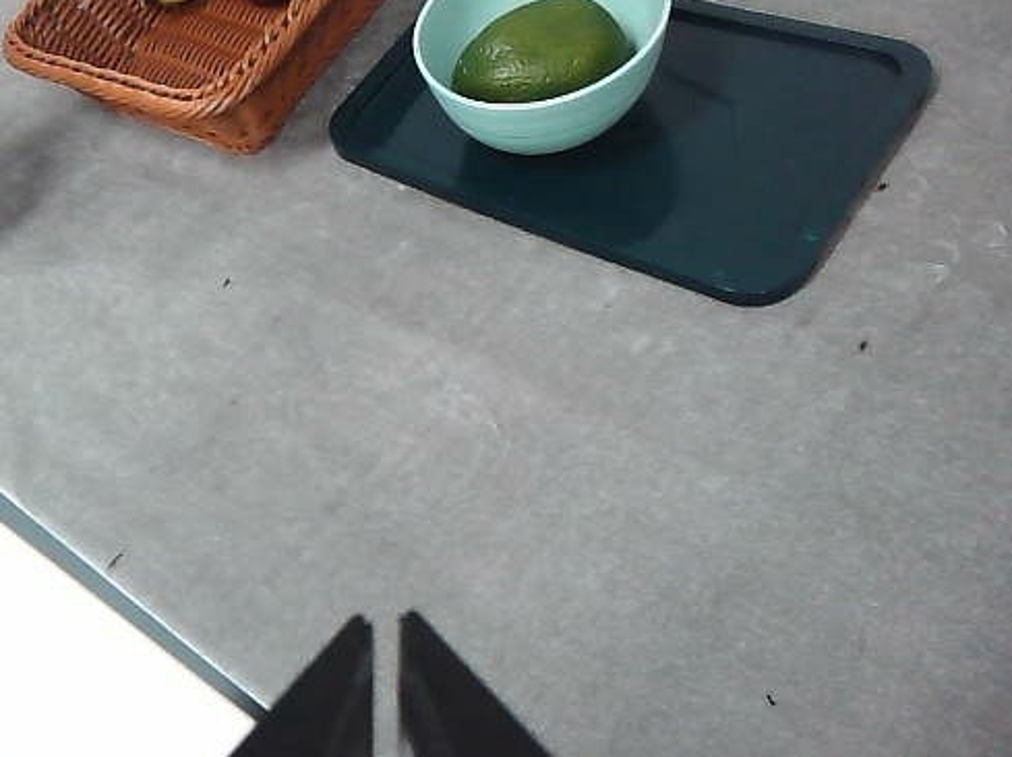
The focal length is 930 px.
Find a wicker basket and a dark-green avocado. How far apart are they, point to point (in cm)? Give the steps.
Wicker basket: at (243, 94), depth ≈ 47.2 cm
Dark-green avocado: at (551, 46), depth ≈ 43.1 cm
Gap across the image ≈ 14.8 cm
Depth gap = 47.2 - 43.1 = 4.1 cm
Straight-line distance = √(gap across the image² + depth gap²) = √(14.8² + 4.1²) = 15.4 cm
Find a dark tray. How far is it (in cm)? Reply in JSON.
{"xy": [721, 191], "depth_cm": 42.8}
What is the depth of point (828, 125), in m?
0.43
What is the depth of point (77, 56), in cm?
57.5
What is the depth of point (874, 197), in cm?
41.1
